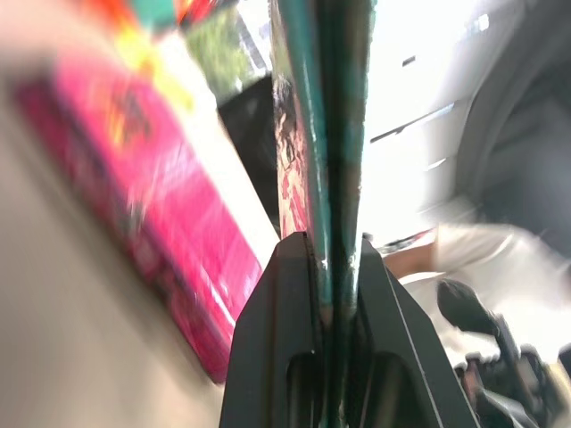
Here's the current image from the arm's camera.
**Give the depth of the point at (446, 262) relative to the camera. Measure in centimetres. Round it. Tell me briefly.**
From the viewpoint of this photo, the point at (446, 262) is 94 centimetres away.

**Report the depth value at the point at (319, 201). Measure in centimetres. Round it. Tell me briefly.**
The point at (319, 201) sits 6 centimetres from the camera.

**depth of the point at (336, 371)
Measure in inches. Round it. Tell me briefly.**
Relative to the camera, the point at (336, 371) sits at a depth of 3 inches.

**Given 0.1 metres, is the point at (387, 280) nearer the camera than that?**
yes

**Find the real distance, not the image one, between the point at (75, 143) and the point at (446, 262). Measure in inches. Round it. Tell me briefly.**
The real-world distance between the point at (75, 143) and the point at (446, 262) is approximately 37 inches.

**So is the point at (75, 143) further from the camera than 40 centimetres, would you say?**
no

